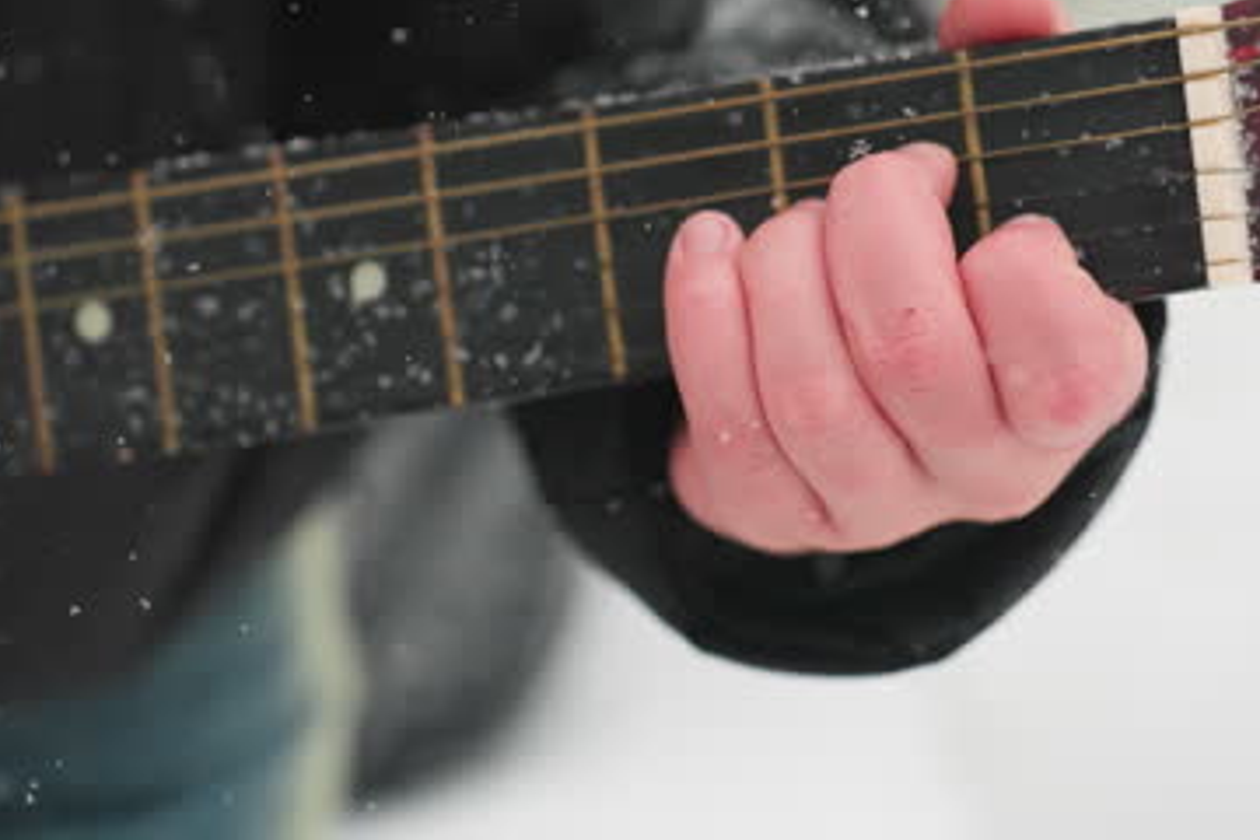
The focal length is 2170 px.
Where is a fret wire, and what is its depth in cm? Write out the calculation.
Location: (155, 316)
Edges: (138, 173), (173, 453)
Span in the image = √((173 − 138)² + (453 − 173)²) = 282 px
Physical span ≈ 4.8 cm
Distance from the camera = focal length × physical span ÷ span in the image = 2170 × 4.8 ÷ 282 = 36.9 cm
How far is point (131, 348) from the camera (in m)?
0.37
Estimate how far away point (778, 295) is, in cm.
33.2
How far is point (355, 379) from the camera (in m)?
0.36
